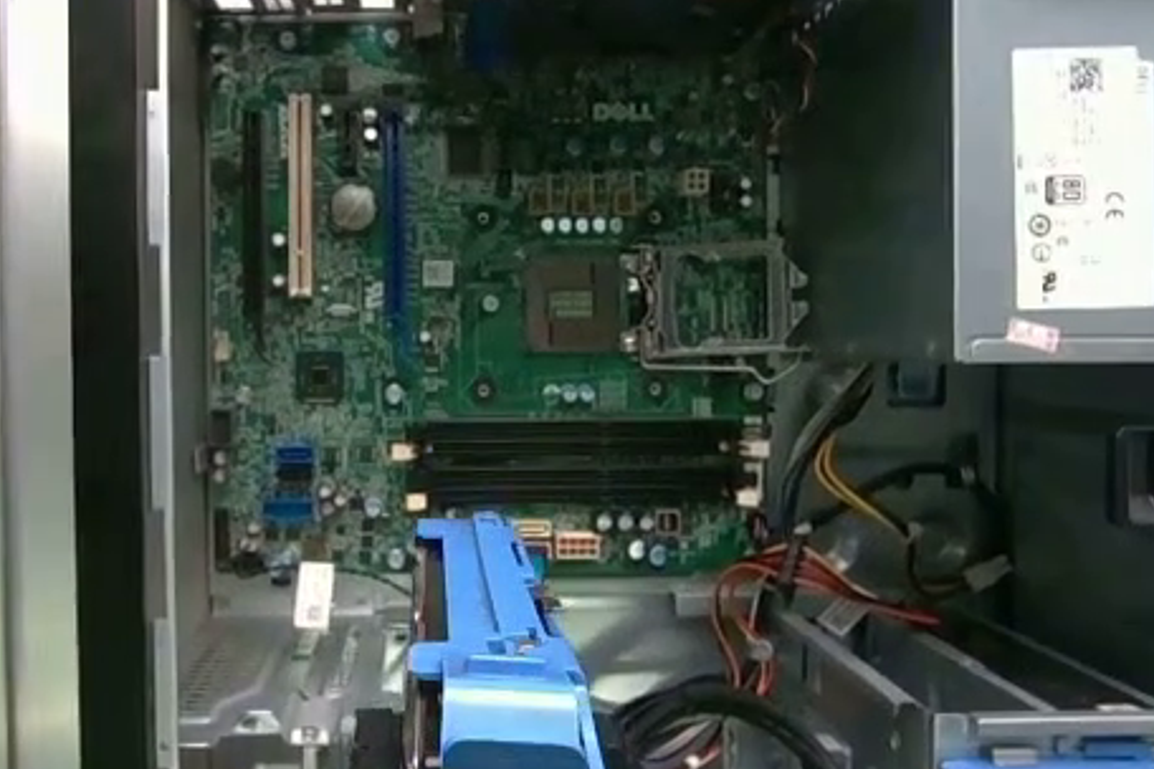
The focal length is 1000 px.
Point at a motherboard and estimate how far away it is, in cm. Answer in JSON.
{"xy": [502, 282], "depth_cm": 43.7}
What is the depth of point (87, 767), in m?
0.28
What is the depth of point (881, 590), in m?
0.44
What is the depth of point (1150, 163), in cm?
29.5
